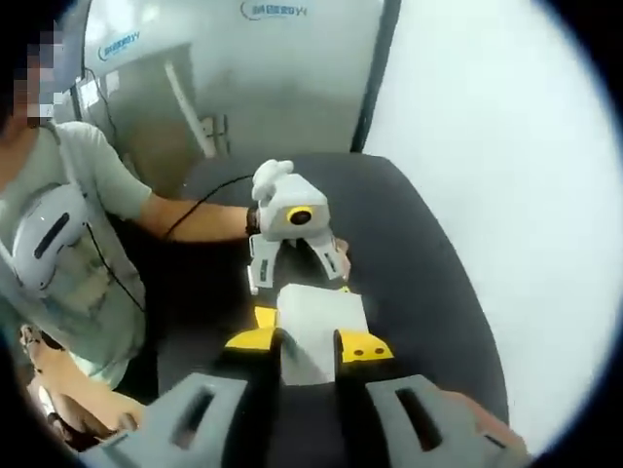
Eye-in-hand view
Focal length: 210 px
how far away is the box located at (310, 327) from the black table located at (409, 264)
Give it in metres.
About 0.366 metres.
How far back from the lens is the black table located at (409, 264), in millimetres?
About 410 millimetres.
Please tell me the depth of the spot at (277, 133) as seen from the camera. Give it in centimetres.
About 81.9 centimetres.
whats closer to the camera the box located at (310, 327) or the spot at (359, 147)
The box located at (310, 327).
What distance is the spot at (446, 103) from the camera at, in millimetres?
About 396 millimetres.
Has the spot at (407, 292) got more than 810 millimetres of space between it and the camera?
No.
